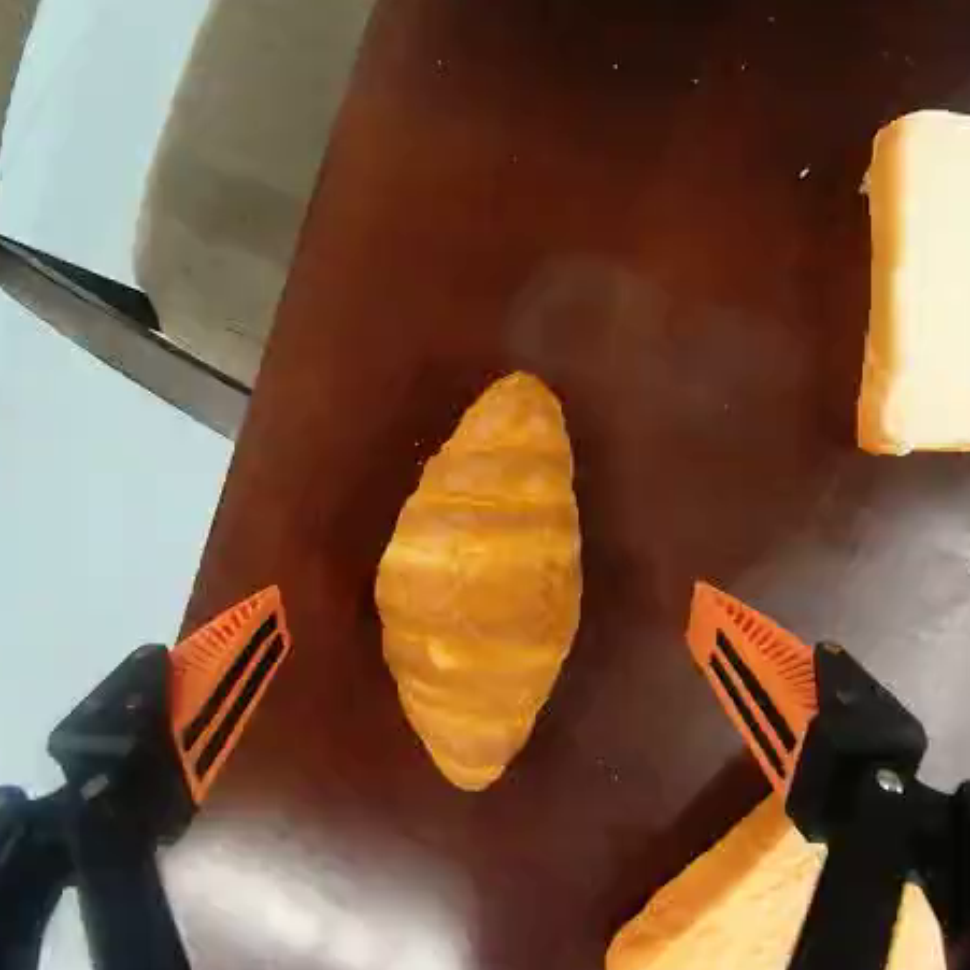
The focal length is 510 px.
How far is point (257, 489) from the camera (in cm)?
19.4
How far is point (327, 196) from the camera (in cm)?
18.4
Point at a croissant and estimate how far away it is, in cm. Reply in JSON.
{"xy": [478, 579], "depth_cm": 15.1}
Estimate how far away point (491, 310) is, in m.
0.186
